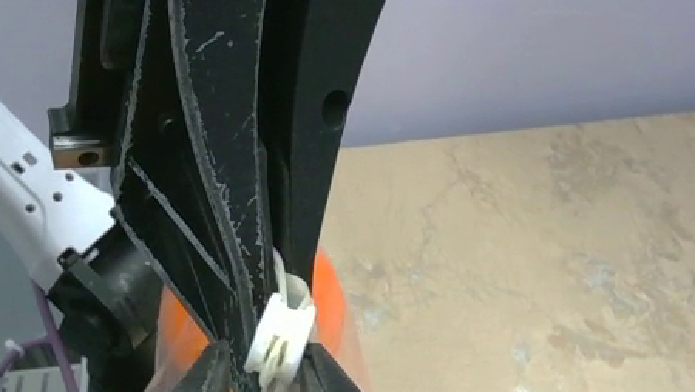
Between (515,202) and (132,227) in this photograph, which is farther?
(515,202)

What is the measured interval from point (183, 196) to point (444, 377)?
1.303ft

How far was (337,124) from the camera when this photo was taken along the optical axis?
16.7 cm

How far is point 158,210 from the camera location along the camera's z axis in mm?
183

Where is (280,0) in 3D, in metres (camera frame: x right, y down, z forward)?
(-0.016, -0.045, 0.155)

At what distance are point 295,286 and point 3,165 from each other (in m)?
0.311

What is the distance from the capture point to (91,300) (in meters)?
0.398

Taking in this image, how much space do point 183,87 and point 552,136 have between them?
26.78 inches

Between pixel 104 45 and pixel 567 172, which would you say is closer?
pixel 104 45

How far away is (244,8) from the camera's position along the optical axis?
0.142 meters

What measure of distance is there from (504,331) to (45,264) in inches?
14.38

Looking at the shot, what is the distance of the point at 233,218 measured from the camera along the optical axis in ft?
0.501

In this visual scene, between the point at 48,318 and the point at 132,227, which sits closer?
the point at 132,227

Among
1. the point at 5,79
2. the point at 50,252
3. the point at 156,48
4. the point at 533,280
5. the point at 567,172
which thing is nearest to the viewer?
the point at 156,48

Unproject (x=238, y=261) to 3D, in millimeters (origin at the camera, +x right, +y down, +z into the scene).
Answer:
(-26, 15, 155)

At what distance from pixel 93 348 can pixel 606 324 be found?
410mm

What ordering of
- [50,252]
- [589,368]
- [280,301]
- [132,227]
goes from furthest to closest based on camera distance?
1. [589,368]
2. [50,252]
3. [132,227]
4. [280,301]

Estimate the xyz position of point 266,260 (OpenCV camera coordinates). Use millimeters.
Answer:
(-20, 15, 158)

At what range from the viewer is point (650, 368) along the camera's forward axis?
546 mm

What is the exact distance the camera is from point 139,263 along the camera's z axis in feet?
1.372

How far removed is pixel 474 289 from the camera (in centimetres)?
59.9

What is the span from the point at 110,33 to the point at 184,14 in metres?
0.028

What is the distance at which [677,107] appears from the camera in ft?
2.797
